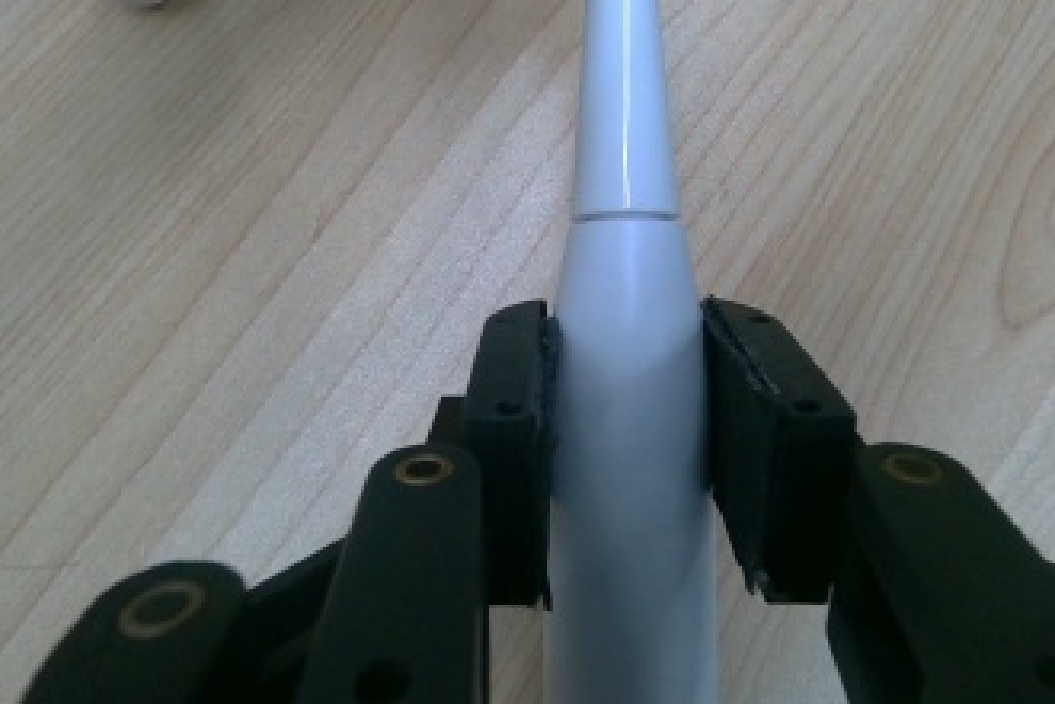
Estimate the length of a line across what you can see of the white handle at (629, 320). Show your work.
Real size ≈ 1.9 cm
Endpoints: (561, 320), (701, 320)
Apparent size = 701 - 561 = 140 px
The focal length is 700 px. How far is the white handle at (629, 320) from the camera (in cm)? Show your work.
Distance from the camera = focal length · real size / apparent size = 700 · 1.9 / 140 = 9.5 cm
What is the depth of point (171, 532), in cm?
12.2
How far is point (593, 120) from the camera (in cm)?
9.6
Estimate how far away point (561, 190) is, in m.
0.13
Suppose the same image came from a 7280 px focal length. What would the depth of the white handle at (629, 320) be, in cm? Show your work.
Distance from the camera = focal length · real size / apparent size = 7280 · 1.9 / 140 = 98.8 cm
